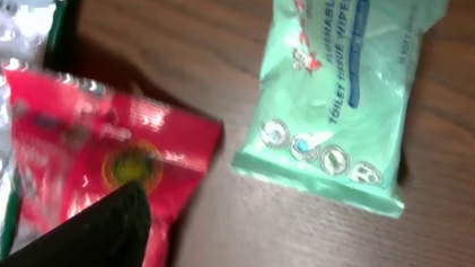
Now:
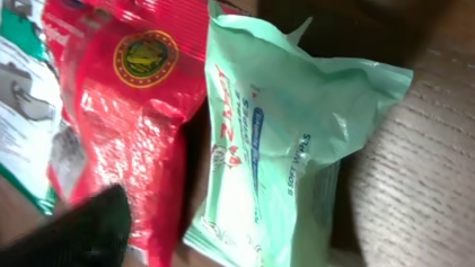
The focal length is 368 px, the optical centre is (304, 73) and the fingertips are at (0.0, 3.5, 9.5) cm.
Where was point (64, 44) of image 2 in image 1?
[46, 163]
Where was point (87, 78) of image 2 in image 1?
[76, 192]
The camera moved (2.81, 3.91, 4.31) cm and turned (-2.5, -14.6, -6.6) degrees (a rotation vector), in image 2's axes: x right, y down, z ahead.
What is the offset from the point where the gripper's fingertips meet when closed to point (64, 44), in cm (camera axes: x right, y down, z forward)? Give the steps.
In image 1: (46, 163)
Lens distortion: small
Corrected for the turn = (46, 163) rotated by (2.5, 14.6, 6.6) degrees = (162, 115)
Disparity in x = 162 − 64 = 98 px
Pixels from centre = 162 − 304 = -142 px
Depth = (focal length × move right − pixels from centre × move ahead) / disparity = (368 × 2.81 − (-142) × 4.31) / 98 = (1034.08 − (-612.02)) / 98 = 1646.1 / 98 = 16.8 cm
Right of the camera = (x − centre x) × depth / focal length = (64 − 304) × 16.8 / 368 = -11.0 cm
Down from the camera = (y − centre y) × depth / focal length = (44 − 73) × 16.8 / 368 = -1.3 cm
From the fingertips = (right, down, depth) − fingertips = (-11.0, -1.3, 16.8) − (0.0, 3.5, 9.5) = (-11.0, -4.8, 7.3) cm
Is that point where the fingertips would close? no
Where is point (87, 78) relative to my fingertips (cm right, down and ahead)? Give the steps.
In image 1: (76, 192)
Lens distortion: small
Corrected for the turn = (76, 192) rotated by (2.5, 14.6, 6.6) degrees = (182, 144)
Disparity in x = 182 − 87 = 95 px
Pixels from centre = 182 − 304 = -122 px
Depth = (focal length × move right − pixels from centre × move ahead) / disparity = (368 × 2.81 − (-122) × 4.31) / 95 = (1034.08 − (-525.82)) / 95 = 1559.9 / 95 = 16.4 cm
Right of the camera = (x − centre x) × depth / focal length = (87 − 304) × 16.4 / 368 = -9.7 cm
Down from the camera = (y − centre y) × depth / focal length = (78 − 73) × 16.4 / 368 = 0.2 cm
From the fingertips = (right, down, depth) − fingertips = (-9.7, 0.2, 16.4) − (0.0, 3.5, 9.5) = (-9.7, -3.3, 6.9) cm
Is that point where the fingertips would close? no
